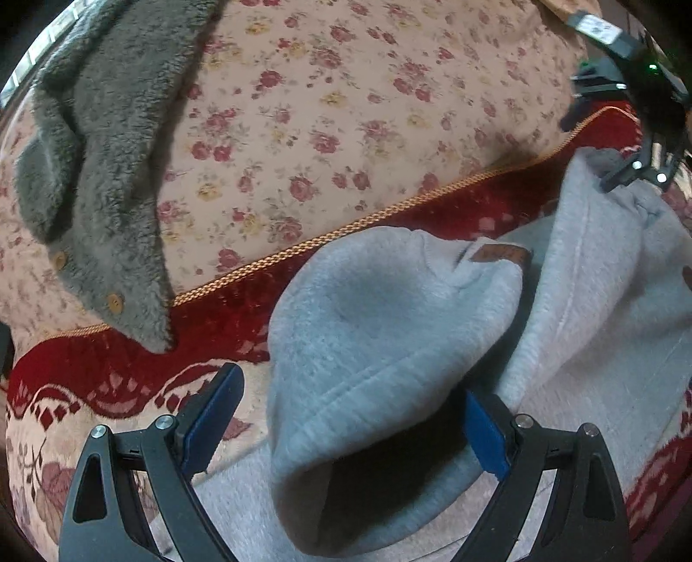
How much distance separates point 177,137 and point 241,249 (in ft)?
0.541

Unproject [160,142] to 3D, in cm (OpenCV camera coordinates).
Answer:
(-21.5, -17.3, 21.9)

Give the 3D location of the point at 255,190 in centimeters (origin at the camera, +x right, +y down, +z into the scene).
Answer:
(-9.7, -10.9, 26.6)

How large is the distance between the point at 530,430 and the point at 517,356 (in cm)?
3.8

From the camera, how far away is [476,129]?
29.2 centimetres

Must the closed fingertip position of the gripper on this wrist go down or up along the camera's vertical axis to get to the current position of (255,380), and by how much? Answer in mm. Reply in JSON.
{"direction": "down", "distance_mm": 52}

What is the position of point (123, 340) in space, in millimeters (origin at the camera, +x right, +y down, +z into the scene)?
(-293, 65, 258)

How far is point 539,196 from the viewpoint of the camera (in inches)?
11.88

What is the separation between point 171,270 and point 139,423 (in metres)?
0.204

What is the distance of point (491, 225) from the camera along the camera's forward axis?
290 millimetres

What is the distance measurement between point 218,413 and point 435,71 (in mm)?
429

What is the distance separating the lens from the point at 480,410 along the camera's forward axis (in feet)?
0.259

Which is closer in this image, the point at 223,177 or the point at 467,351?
the point at 467,351

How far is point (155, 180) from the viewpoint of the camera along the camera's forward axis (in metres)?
0.236

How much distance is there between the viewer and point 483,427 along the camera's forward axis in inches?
2.93

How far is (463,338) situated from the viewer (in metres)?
0.105

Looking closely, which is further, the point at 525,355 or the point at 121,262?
the point at 121,262

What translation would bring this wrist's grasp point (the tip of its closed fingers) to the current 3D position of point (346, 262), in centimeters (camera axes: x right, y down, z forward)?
(0.1, -5.4, 4.7)

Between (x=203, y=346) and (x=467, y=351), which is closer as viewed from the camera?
(x=467, y=351)

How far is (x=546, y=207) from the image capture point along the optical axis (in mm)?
288

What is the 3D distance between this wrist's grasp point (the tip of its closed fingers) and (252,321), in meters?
0.191

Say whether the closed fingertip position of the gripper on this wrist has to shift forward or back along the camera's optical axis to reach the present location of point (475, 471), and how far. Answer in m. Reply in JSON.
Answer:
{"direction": "back", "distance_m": 0.045}

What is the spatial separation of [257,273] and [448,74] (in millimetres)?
380

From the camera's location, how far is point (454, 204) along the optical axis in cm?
31.2

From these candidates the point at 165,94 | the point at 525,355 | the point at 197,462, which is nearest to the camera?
the point at 197,462

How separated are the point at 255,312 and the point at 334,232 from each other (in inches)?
5.11

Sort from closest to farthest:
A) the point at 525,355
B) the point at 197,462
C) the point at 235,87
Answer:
the point at 197,462, the point at 525,355, the point at 235,87
